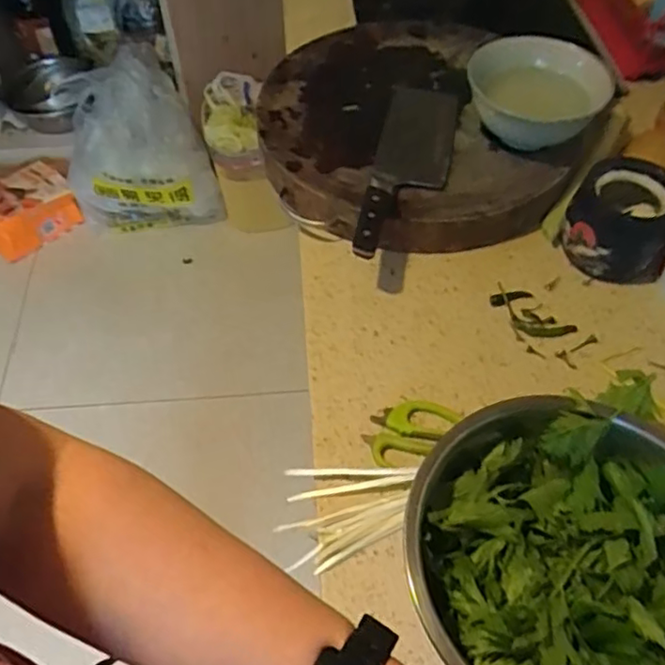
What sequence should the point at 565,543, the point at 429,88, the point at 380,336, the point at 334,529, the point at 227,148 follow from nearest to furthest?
the point at 565,543, the point at 334,529, the point at 380,336, the point at 429,88, the point at 227,148

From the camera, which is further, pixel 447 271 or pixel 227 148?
pixel 227 148

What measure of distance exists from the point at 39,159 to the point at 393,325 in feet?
4.780

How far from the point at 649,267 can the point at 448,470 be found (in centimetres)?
34.7

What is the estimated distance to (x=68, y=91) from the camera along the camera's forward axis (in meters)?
1.640

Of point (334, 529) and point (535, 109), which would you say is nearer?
point (334, 529)

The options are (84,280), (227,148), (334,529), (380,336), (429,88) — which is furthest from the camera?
(84,280)

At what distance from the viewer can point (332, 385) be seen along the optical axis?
0.614m

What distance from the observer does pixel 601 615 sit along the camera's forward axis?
0.425 meters

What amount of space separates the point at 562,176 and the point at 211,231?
1.179 meters

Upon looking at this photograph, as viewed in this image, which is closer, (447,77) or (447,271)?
(447,271)

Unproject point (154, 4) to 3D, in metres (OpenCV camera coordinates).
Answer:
(-0.458, -0.845, 1.645)

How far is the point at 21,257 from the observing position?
1.702 metres

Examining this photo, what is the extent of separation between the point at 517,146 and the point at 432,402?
0.322 meters

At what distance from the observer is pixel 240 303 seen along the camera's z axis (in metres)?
1.691

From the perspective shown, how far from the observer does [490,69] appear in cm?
73.3

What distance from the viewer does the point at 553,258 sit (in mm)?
701

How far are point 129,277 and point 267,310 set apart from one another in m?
0.383

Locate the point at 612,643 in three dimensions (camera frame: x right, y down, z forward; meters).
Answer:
(0.184, 0.204, 0.419)

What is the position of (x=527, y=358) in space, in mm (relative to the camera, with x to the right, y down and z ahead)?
(193, 26, 632)

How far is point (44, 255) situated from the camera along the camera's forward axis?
1711 millimetres

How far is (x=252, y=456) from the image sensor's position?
1.419 metres

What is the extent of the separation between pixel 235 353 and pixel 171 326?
0.619 feet
